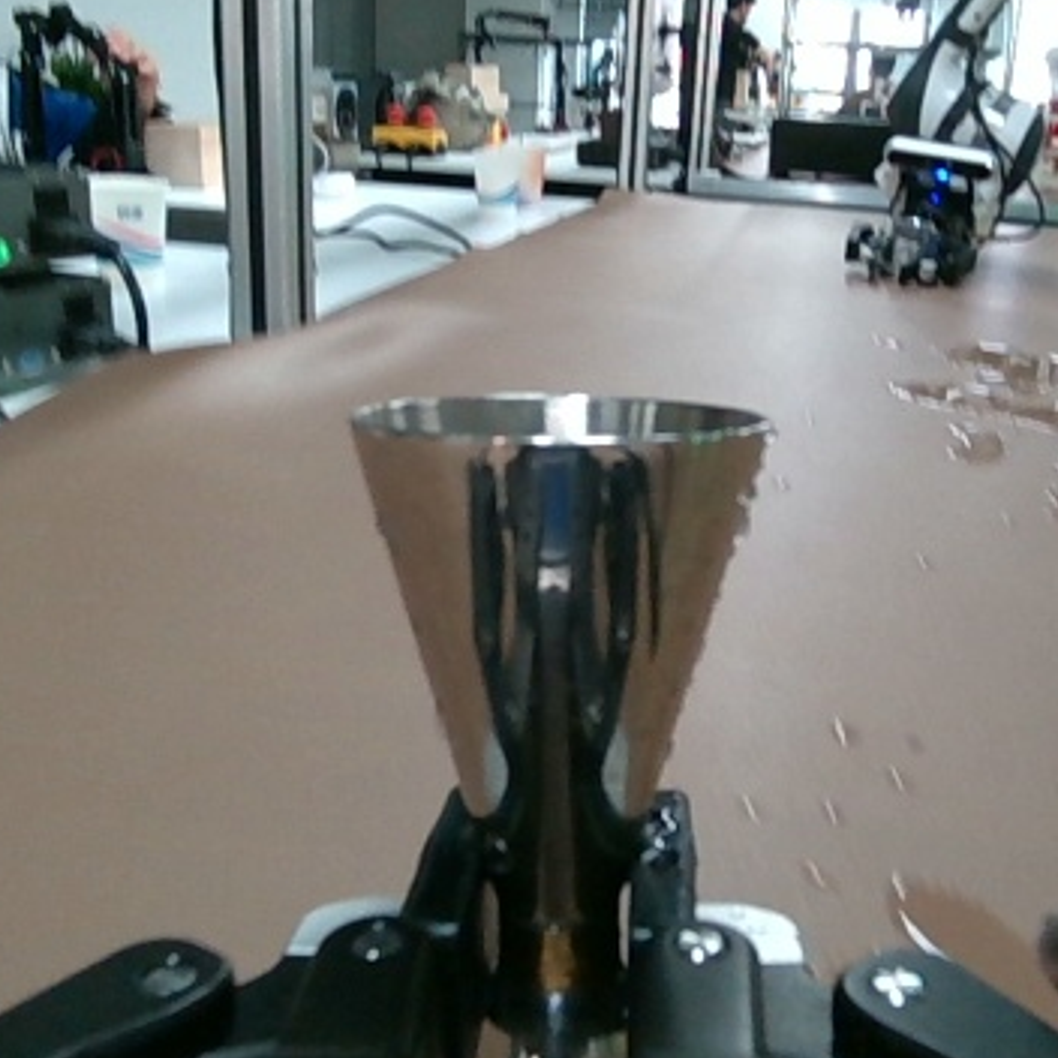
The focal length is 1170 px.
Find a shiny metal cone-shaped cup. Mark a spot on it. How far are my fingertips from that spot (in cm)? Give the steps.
Where the fingertips would meet: pixel (564, 898), depth ≈ 16.4 cm
Shiny metal cone-shaped cup: pixel (557, 527), depth ≈ 10.7 cm
Ahead = object depth - fingertip depth = 10.7 - 16.4 = -5.7 cm
Right of the fingertips ≈ 0.3 cm
Down from the fingertips ≈ -5.6 cm
Straight-line distance = √(ahead² + right² + down²) = √((-5.7)² + 0.3² + (-5.6)²) = 8.0 cm
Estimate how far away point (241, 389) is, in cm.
64.4
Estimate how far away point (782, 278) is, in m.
1.16
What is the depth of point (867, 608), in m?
0.43
